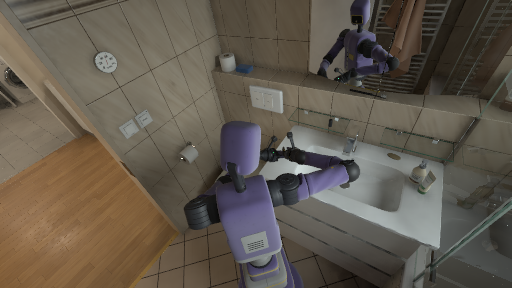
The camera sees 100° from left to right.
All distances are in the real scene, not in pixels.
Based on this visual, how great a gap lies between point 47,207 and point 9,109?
11.485ft

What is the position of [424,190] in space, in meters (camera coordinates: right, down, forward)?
(0.775, 0.214, 1.001)

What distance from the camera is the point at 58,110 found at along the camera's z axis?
291.1cm

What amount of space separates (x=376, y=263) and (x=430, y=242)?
1.437ft

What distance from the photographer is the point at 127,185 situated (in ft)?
7.88

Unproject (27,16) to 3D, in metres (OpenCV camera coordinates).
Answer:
(-0.829, -0.462, 0.790)

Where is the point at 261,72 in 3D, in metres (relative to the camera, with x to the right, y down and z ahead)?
(0.038, -0.493, 1.502)

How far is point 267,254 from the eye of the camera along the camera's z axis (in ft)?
2.73

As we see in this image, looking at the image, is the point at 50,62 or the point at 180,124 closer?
the point at 50,62

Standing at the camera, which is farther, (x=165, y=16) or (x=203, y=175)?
(x=203, y=175)

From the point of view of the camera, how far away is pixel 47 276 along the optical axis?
1787 mm

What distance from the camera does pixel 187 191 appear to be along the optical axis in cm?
179.6

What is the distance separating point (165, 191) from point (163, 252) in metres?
0.60

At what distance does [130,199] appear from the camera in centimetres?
225.4

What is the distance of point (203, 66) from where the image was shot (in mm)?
1558

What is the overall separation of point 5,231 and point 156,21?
2.67 m

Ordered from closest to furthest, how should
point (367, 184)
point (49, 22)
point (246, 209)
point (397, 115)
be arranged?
point (246, 209), point (49, 22), point (397, 115), point (367, 184)

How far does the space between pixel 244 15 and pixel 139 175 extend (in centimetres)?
120.0

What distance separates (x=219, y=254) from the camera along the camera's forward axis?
68.36 inches

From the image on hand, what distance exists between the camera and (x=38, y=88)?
8.815 feet

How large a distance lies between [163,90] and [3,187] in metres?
2.94

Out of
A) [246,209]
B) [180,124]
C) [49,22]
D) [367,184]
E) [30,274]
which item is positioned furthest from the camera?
[30,274]

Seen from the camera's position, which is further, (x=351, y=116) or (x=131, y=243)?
(x=131, y=243)
